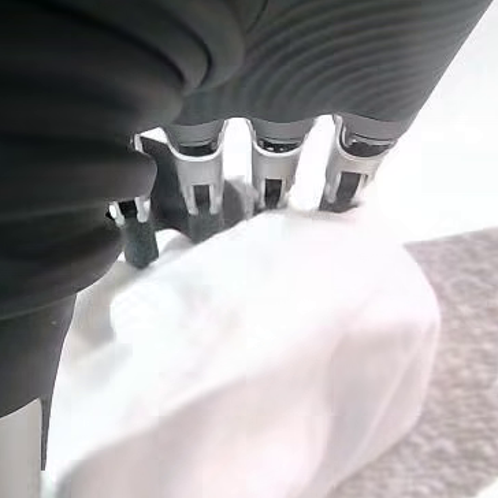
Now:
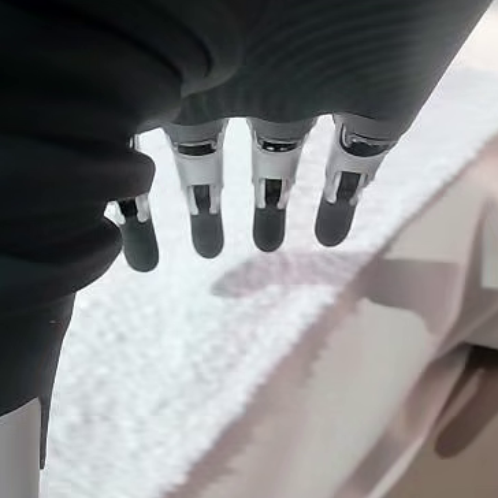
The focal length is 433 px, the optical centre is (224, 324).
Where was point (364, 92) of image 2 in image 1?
on the gripper
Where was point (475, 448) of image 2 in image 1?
out of view
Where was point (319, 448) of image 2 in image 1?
out of view
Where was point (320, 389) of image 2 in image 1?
out of view
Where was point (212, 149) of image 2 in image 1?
on the gripper
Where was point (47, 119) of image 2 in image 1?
on the gripper
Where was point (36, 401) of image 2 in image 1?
on the gripper
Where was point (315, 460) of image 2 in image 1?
out of view
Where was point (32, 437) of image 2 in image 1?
on the gripper
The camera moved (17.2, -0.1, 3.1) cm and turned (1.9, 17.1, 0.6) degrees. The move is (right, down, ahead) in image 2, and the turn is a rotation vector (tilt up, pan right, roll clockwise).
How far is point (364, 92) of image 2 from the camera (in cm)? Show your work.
Same point in image 1: it moves with the camera, so can't triangulate
Estimated depth ≈ 7.9 cm
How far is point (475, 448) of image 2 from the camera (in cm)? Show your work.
Same point in image 1: out of view, so can't triangulate
Estimated depth ≈ 37.6 cm
